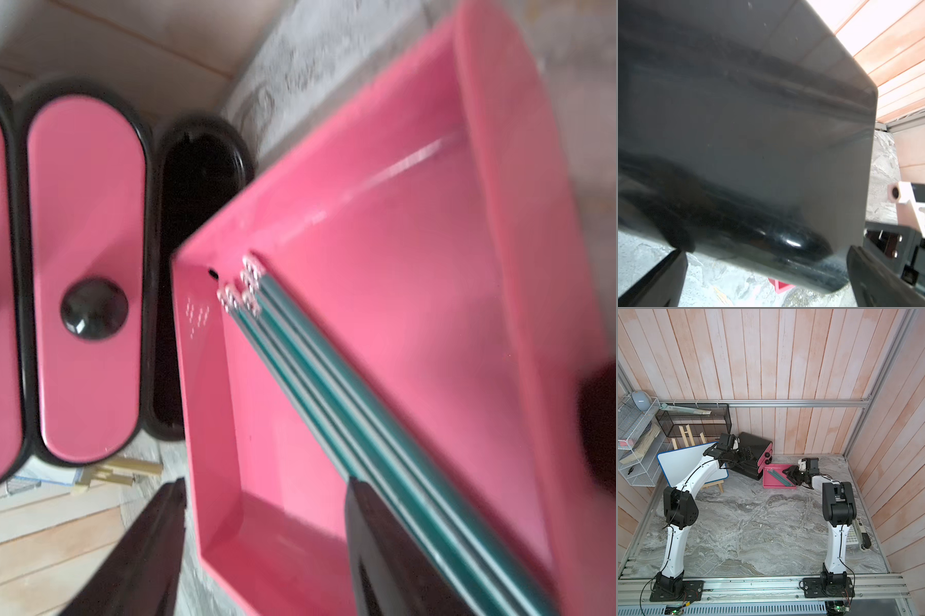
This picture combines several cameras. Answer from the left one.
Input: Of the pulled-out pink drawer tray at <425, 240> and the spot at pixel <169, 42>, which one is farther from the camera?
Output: the spot at pixel <169, 42>
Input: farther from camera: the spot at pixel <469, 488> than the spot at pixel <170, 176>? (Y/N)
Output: N
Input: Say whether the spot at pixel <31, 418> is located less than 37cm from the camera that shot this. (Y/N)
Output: Y
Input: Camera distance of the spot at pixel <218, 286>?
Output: about 21.7cm
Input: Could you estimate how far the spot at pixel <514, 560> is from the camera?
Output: about 11.2cm
